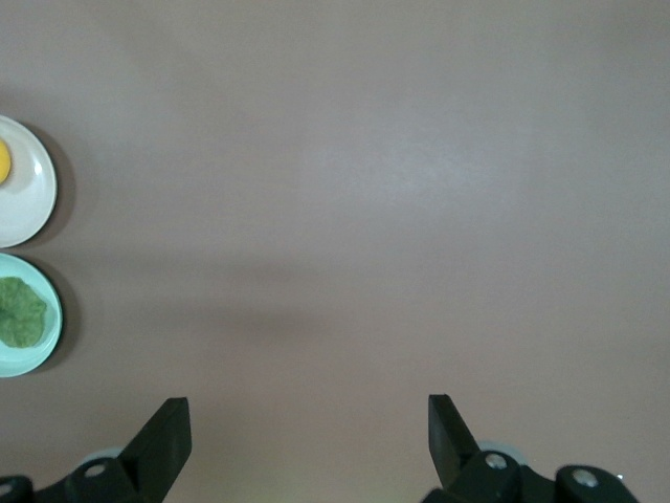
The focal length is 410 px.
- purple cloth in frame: N
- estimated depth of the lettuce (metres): 0.638
